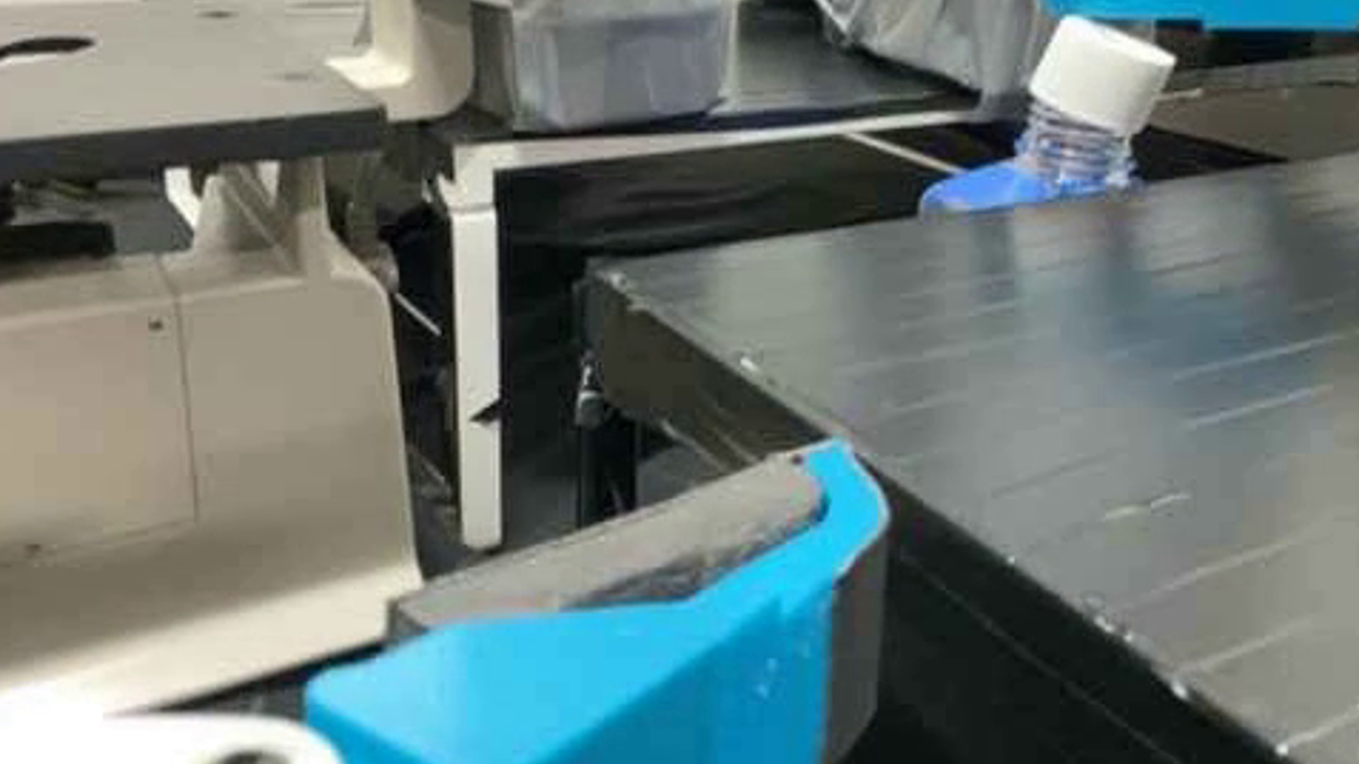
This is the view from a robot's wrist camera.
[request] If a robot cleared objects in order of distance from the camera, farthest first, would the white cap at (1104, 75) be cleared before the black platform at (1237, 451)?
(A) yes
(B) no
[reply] (A) yes
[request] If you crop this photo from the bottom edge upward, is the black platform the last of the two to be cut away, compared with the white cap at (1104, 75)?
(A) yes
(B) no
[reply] (B) no
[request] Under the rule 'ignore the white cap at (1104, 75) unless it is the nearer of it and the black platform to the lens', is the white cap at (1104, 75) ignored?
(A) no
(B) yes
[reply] (B) yes
